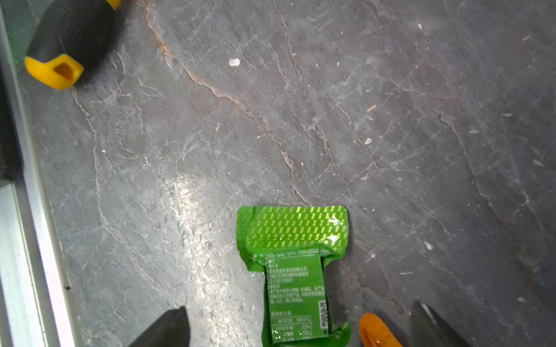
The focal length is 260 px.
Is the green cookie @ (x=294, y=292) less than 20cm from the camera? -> Yes.
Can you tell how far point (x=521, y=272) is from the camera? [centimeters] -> 14.7cm.
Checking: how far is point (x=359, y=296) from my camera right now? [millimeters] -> 155mm.
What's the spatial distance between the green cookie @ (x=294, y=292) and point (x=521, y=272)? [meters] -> 0.136m.
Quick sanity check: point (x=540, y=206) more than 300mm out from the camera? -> No.
